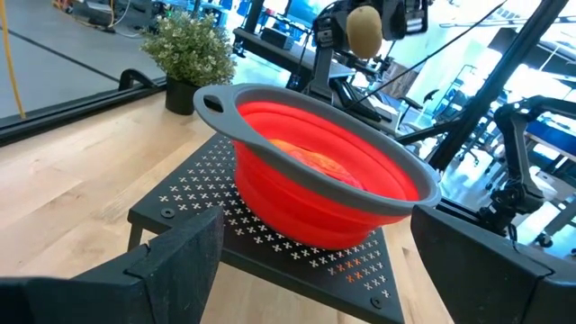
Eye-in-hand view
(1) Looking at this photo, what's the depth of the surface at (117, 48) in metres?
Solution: Somewhere near 3.43 m.
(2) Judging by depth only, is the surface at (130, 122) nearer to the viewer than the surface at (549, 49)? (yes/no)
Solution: Yes.
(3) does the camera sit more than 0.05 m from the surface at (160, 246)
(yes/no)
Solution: Yes.
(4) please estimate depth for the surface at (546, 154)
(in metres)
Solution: Around 4.00 m.
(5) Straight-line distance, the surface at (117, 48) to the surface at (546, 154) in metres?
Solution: About 5.78 m.
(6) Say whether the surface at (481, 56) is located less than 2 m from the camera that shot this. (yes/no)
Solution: No.
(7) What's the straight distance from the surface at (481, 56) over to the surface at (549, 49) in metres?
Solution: Looks like 0.99 m.
